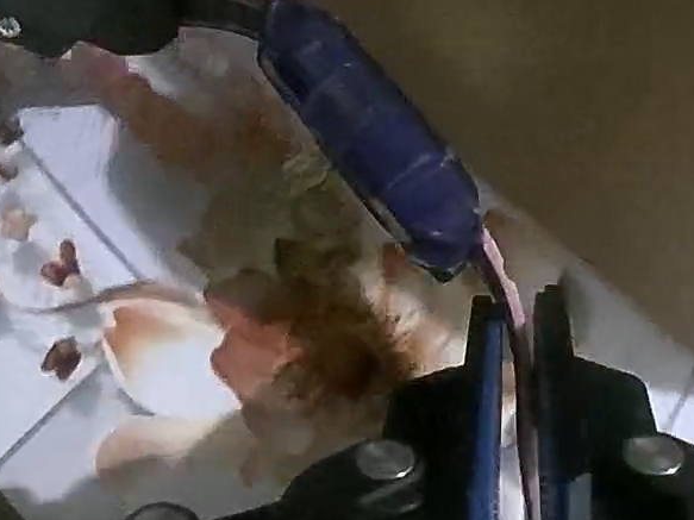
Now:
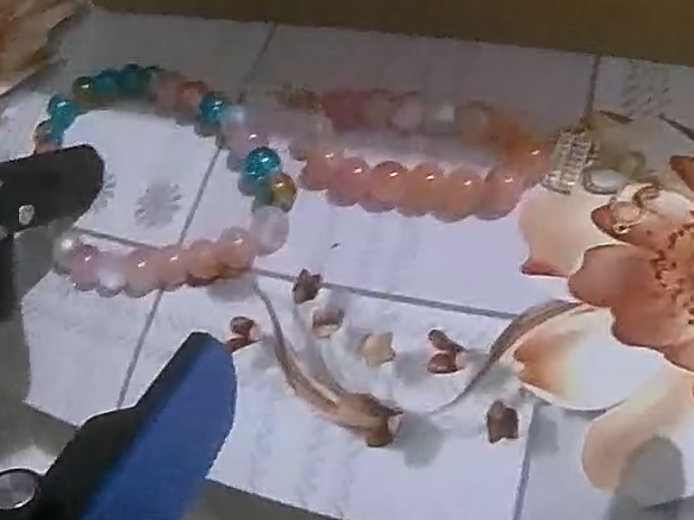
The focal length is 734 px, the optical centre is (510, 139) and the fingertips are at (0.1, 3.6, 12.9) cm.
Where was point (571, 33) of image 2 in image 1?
[393, 60]
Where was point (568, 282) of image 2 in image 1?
[208, 283]
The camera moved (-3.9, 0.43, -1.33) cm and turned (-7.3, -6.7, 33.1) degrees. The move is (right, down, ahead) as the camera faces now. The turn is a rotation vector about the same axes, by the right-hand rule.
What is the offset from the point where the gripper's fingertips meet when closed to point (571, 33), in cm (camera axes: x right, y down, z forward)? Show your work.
Match in image 1: (393, 60)
Lens distortion: small
Without the rotation = (393, 60) rotated by (7.3, 6.7, -33.1) degrees = (424, 24)
Disparity in x = 424 − 571 = -147 px
Pixels from centre = 424 − 510 = -86 px
Depth = (focal length × move right − pixels from centre × move ahead) ÷ disparity = (734 × (-3.9) − (-86) × (-1.33)) ÷ (-147) = (-2862.6 − 114.38) ÷ (-147) = -2976.98 ÷ (-147) = 20.3 cm
Right of the camera = (x − centre x) × depth ÷ focal length = (571 − 510) × 20.3 ÷ 734 = 1.7 cm
Down from the camera = (y − centre y) × depth ÷ focal length = (33 − 139) × 20.3 ÷ 734 = -2.9 cm
Offset = (right, down, depth) − fingertips = (1.7, -2.9, 20.3) − (0.1, 3.6, 12.9) = (1.6, -6.5, 7.4) cm
Would closing now pinch that exact spot? no
